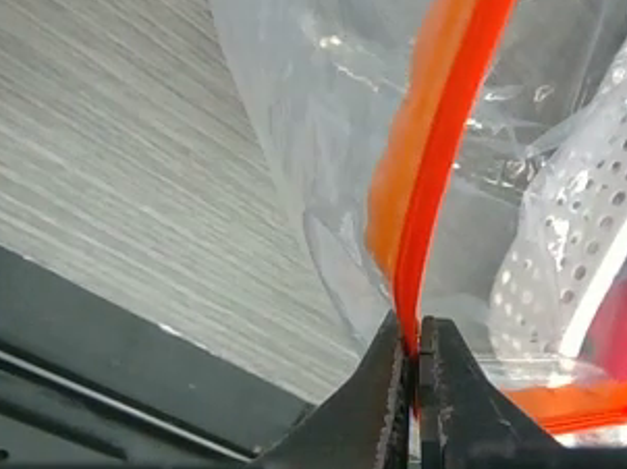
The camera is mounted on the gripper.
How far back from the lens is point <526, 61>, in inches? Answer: 14.4 in
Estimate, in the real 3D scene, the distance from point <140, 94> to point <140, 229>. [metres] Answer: 0.051 m
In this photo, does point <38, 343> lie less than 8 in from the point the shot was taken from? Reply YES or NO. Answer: NO
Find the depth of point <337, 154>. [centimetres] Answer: 34.5 cm
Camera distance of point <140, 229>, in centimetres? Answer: 31.9 cm
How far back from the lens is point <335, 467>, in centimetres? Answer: 8.1 cm
